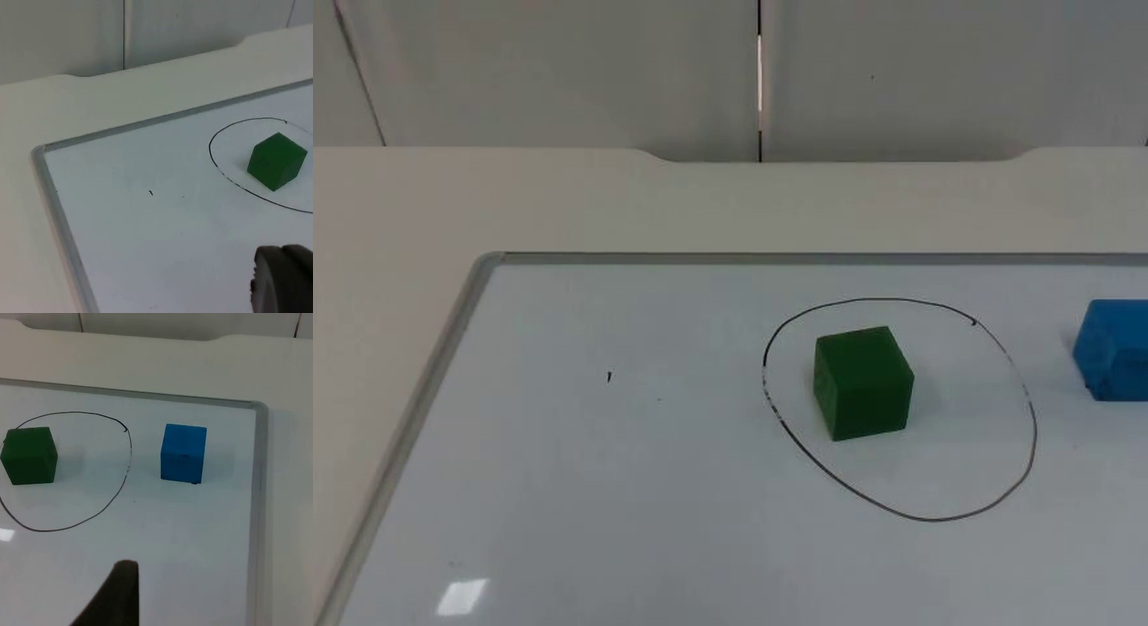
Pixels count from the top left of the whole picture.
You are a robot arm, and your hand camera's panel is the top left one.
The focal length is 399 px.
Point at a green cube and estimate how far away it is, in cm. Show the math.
Position in the image: (276, 160)
Edges: (261, 182), (289, 139)
Apparent span = sqrt((289 - 261)**2 + (182 - 139)**2) = 51 px
Real span ~ 6.8 cm
Depth = focal length * real span / apparent span = 399 * 6.8 / 51 = 53.2 cm
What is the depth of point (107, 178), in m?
0.57
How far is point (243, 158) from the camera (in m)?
0.60
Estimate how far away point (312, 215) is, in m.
0.52
